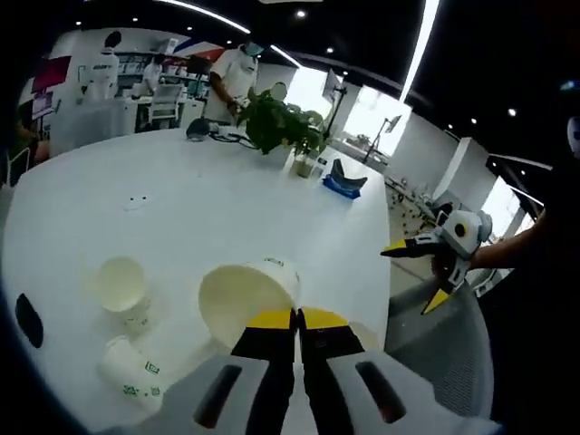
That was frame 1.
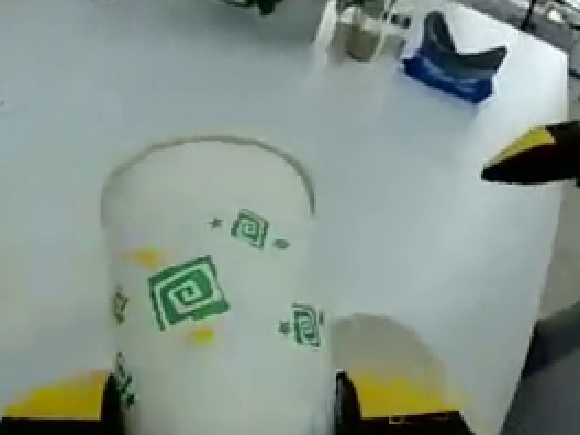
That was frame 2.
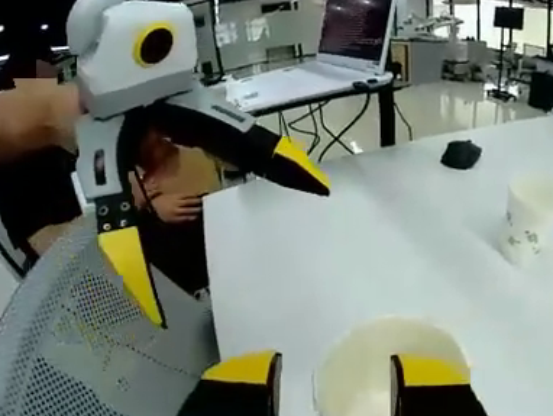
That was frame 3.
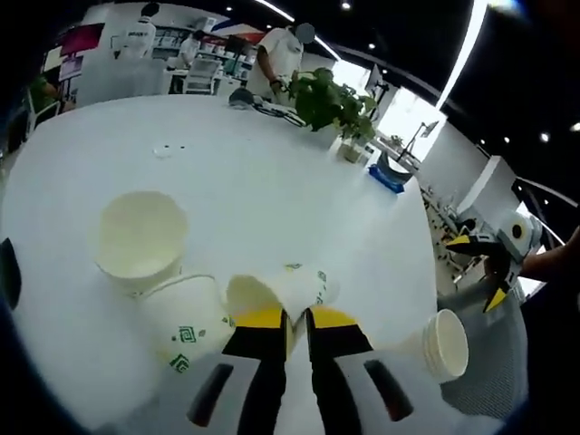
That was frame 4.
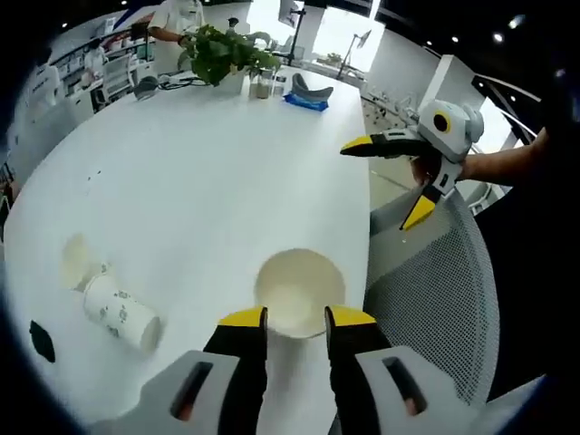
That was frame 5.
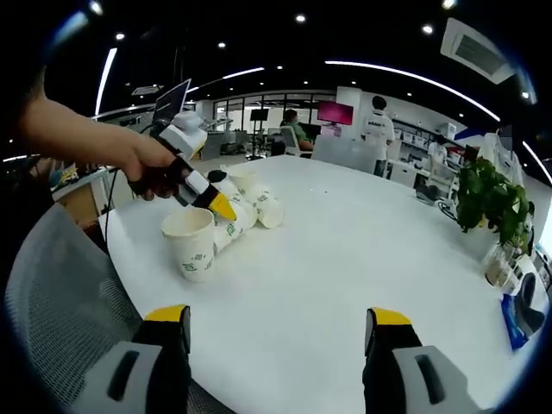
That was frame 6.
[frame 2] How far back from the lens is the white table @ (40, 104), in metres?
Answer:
0.48 metres from the camera.
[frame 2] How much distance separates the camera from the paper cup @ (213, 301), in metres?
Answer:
0.10 metres or so.
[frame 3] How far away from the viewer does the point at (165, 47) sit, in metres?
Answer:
0.16 metres, roughly.
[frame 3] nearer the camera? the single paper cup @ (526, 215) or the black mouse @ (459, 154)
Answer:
The single paper cup is in front.
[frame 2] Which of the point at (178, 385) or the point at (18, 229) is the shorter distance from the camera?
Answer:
It looks like the point at (178, 385) is nearer.
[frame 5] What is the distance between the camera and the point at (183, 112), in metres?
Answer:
I'd say 0.47 metres.
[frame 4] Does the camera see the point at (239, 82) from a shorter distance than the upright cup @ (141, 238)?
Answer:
No.
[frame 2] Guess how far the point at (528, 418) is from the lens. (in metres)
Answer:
Somewhere near 0.31 metres.
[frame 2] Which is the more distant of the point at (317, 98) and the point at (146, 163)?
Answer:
It's the point at (317, 98).
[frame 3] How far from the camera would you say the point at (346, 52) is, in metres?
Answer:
Somewhere near 0.54 metres.
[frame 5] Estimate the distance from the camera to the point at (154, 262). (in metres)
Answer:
Around 0.21 metres.
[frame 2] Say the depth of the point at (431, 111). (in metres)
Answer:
The camera is 0.70 metres from the point at (431, 111).
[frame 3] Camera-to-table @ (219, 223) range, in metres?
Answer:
It's about 0.45 metres away.
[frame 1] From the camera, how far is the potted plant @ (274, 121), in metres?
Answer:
Close to 0.63 metres.
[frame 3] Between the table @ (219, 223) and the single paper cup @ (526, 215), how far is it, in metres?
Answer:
That's roughly 0.40 metres.
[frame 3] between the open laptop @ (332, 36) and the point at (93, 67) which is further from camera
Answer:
The open laptop @ (332, 36) is the more distant one.
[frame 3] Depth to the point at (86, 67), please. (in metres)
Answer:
0.14 metres.
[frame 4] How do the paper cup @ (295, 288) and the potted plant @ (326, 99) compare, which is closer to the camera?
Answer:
Should be the paper cup.
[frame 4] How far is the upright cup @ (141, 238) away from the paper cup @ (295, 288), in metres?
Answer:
Roughly 0.10 metres.
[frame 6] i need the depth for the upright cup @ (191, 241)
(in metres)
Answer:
I'd estimate 0.20 metres.
